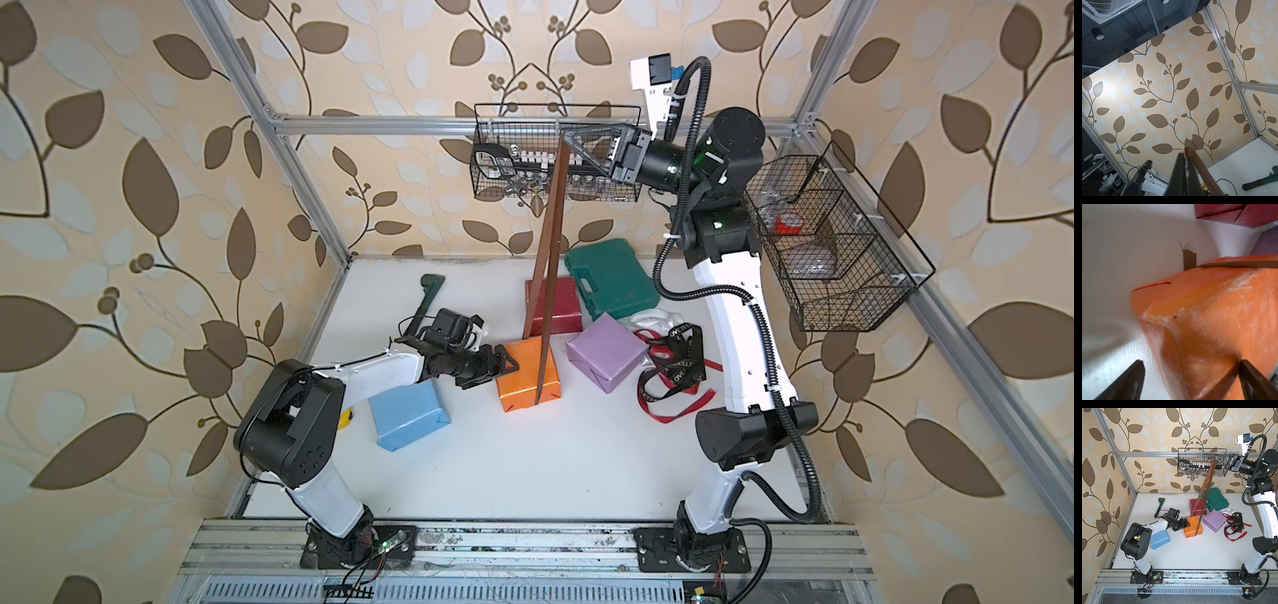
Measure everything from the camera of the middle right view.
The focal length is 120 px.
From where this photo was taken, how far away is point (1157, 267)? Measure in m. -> 0.121 meters.
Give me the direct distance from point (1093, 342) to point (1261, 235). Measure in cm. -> 31.1 centimeters.
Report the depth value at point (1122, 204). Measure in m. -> 0.099 meters.
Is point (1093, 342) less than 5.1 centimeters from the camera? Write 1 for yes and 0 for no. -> 0
